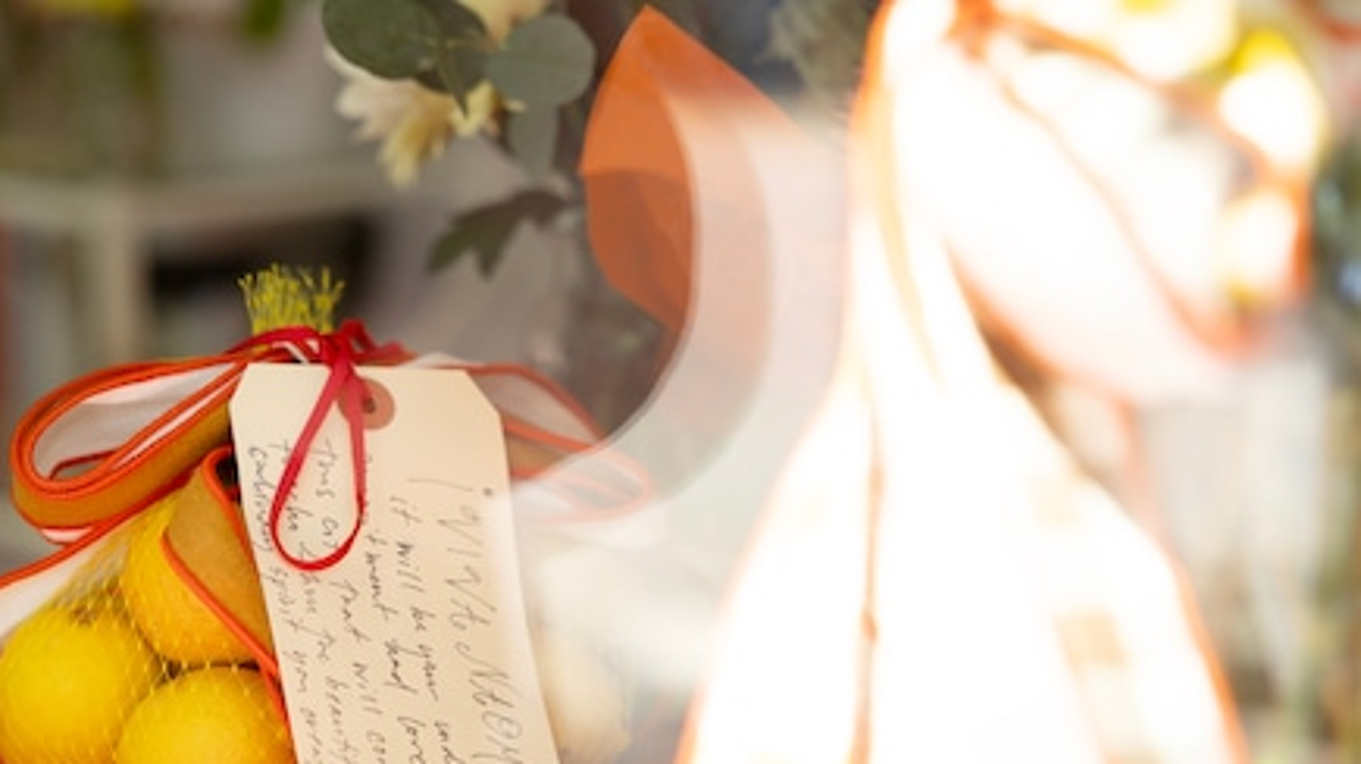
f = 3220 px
Which one is closer to the lens, the green leaf located at 492,230 or the yellow lemon located at 67,699, in this image?
yellow lemon
Which is closest to the camera between the mesh bag of lemons located at 164,665 and the point at 1102,396?
point at 1102,396
Find the depth of the red ribbon bow. Answer in cm. Leave out the unit.
96.0
Work out how far the green leaf located at 492,230 is from the mesh bag of lemons located at 164,665. Answer in cm. Leave out the unit.
32.3
How much larger is the depth of the handwritten note located at 402,627 than that of the point at 1084,167? Answer in cm. Leave out the unit.
20.1
Find the distance between the point at 1259,405 and the camera. Answer in cm. Leave out the unit.
77.5
Camera-to-point at 1046,51 range? Answer in cm. Leave out the unit.
77.4
